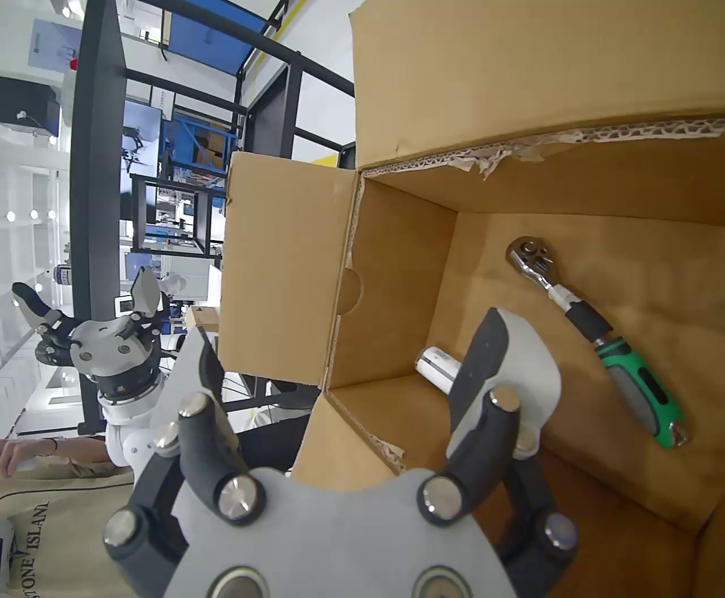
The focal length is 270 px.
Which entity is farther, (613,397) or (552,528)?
(613,397)

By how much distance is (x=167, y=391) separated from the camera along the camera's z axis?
8.8 cm

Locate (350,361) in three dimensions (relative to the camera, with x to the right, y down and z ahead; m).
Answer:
(-0.005, 0.070, 0.302)

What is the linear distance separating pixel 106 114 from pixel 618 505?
34.45 inches

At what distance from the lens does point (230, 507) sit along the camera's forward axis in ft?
0.176

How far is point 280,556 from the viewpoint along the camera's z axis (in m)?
0.049

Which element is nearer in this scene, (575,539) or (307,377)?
(575,539)

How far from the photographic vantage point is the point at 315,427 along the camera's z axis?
0.294 meters

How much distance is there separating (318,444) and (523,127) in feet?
1.008

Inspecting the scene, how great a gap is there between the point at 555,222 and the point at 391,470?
0.265 metres

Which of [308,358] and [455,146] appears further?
[308,358]

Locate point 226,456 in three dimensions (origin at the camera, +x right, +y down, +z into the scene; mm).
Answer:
(-32, 39, 68)

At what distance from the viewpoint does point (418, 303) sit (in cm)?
33.2

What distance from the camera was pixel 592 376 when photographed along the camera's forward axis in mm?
226

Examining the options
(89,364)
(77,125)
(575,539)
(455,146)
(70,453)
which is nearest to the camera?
(575,539)

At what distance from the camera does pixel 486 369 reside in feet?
0.273

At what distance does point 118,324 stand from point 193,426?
12.26 inches

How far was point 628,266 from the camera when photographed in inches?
8.08

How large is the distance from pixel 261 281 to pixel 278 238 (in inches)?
1.80

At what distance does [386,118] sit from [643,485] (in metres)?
0.349

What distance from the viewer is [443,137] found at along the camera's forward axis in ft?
0.540

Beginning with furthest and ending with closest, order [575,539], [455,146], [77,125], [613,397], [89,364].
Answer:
[77,125]
[89,364]
[613,397]
[455,146]
[575,539]

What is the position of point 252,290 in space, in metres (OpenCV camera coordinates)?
(-0.103, -0.007, 0.275)
